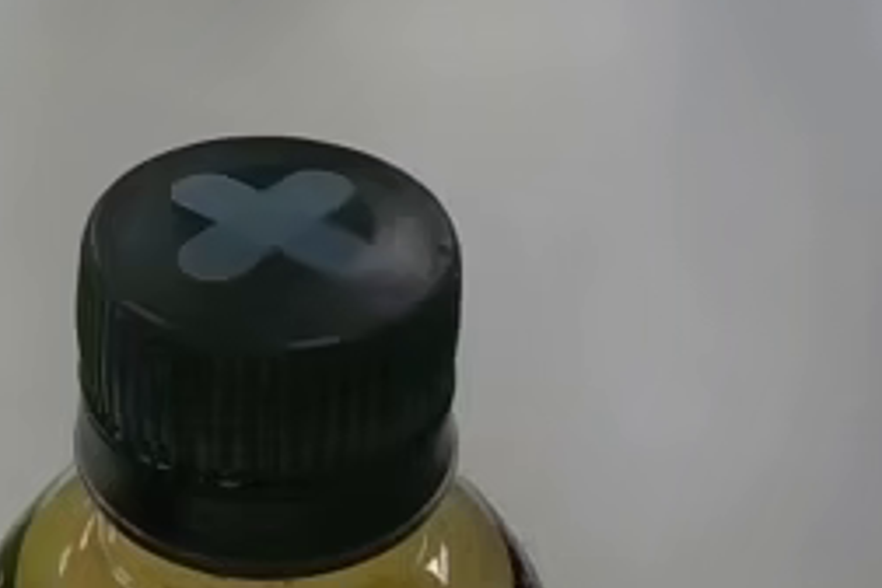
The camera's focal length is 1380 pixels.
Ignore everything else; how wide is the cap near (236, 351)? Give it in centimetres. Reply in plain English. A gripper closing on the cap near (236, 351) needs an opening of about 2.9 cm.
